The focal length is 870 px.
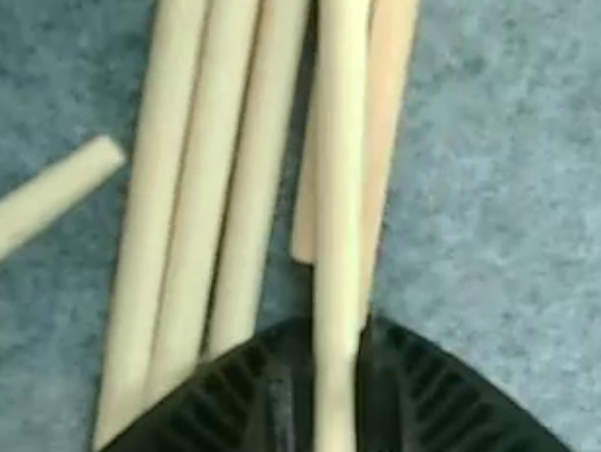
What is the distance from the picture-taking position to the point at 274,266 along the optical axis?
13.5 cm

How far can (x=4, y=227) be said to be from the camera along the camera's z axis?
0.126m

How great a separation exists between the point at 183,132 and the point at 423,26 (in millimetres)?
38

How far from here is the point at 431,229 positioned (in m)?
0.132

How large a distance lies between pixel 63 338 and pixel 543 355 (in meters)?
0.073

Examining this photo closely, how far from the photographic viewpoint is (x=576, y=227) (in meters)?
0.133

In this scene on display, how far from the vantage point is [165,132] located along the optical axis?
124mm

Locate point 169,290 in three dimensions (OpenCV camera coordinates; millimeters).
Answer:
(-19, 9, 130)

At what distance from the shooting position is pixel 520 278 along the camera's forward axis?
0.134 m

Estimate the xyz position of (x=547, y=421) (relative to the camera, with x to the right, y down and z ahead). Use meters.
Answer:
(0.040, 0.032, 0.140)

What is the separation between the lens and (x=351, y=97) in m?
0.120

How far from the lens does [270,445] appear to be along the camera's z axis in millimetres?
114

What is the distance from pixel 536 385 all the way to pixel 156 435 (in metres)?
0.064

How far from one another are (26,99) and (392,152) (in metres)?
0.052

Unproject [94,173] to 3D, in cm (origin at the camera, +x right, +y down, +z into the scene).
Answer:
(-2.9, -0.7, 12.6)

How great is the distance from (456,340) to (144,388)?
0.047 m

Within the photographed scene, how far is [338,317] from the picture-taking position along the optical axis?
4.82 inches

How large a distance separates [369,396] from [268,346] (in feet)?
0.051
